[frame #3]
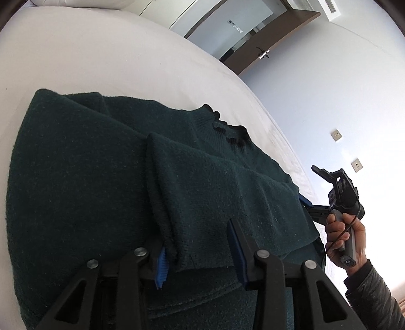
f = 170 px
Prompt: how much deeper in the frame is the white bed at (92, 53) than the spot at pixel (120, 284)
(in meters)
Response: 0.121 m

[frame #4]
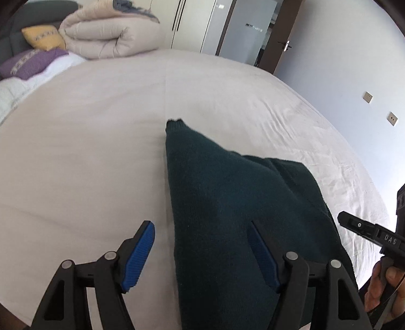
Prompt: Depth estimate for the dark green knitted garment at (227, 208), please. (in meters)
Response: 0.183 m

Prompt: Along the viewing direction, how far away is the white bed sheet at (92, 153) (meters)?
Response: 0.237 m

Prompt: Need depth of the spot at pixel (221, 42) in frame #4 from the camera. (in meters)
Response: 2.275 m

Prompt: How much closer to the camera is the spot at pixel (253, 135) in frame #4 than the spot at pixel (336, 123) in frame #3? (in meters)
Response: 0.715 m

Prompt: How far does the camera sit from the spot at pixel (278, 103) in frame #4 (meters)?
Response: 0.599 m

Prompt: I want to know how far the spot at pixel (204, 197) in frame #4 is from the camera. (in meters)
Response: 0.184 m

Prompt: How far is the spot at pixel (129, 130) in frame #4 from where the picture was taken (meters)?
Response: 0.292 m

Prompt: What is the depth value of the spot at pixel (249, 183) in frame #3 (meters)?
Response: 0.178 m

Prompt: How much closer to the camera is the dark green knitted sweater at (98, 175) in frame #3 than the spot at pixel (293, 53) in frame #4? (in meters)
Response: 1.536 m

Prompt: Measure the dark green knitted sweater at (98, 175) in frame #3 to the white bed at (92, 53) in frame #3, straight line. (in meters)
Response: 0.225 m

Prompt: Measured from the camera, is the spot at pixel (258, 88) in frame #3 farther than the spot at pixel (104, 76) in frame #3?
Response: yep

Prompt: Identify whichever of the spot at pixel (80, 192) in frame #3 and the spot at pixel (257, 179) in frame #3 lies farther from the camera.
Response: the spot at pixel (257, 179) in frame #3

